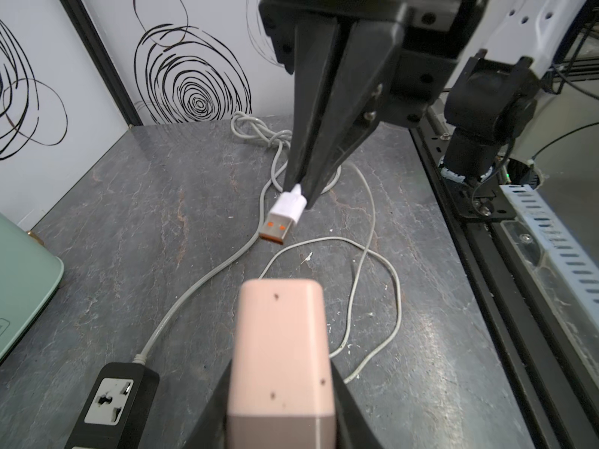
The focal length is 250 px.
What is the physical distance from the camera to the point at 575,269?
0.308 meters

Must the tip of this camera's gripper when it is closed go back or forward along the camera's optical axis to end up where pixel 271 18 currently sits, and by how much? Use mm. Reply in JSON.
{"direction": "forward", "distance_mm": 36}

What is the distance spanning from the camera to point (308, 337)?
2.67 inches

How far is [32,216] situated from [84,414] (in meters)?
0.455

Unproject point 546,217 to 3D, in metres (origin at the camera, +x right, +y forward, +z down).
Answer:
(0.322, 0.359, -0.009)

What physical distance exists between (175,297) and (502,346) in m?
0.368

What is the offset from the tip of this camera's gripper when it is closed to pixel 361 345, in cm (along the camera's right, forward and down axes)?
(7.2, 17.5, 6.8)

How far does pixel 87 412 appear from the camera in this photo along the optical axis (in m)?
0.212

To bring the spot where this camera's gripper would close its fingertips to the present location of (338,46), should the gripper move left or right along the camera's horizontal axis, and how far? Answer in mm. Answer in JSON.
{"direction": "right", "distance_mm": 26}

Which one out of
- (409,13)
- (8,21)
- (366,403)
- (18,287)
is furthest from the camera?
(8,21)

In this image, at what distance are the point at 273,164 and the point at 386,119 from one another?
0.321 meters

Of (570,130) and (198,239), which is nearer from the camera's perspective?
(198,239)

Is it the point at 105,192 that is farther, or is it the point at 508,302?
the point at 105,192

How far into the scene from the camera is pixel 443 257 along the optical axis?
333 millimetres

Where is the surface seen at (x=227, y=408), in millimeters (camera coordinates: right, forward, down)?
(-18, 60, 42)

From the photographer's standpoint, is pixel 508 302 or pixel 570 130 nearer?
pixel 508 302

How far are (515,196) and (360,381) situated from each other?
1.102 ft

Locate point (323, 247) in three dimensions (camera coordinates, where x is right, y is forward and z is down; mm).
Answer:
(31, 354, 30)

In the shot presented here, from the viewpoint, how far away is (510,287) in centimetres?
30.1

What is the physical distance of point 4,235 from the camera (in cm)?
26.8

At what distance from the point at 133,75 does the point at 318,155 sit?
0.774 metres

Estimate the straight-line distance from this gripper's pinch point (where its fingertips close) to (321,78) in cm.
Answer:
12.0

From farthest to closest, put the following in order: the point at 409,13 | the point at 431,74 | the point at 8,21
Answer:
the point at 8,21
the point at 431,74
the point at 409,13

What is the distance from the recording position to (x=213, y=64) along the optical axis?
2.022 ft

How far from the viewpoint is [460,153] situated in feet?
1.241

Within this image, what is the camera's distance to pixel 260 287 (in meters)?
0.074

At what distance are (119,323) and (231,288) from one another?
0.145 meters
